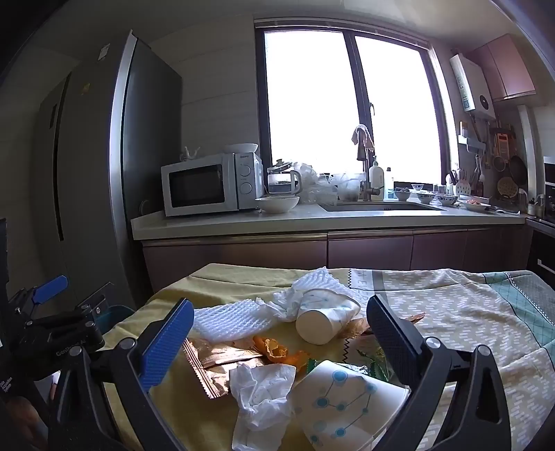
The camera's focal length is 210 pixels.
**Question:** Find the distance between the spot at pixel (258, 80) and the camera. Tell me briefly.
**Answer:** About 1085 mm.

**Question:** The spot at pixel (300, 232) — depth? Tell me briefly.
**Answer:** Roughly 704 mm.

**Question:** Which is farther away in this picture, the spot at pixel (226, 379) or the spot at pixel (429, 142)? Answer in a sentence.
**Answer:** The more distant is the spot at pixel (429, 142).

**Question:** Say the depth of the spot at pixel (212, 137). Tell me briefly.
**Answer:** Around 1152 mm.

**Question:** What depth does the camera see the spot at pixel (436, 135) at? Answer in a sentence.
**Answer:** It's roughly 1199 mm from the lens.

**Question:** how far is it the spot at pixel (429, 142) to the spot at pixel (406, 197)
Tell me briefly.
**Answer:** Straight line: 620 mm.

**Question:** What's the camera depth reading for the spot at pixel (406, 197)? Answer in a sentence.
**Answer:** It's roughly 1150 mm from the lens.

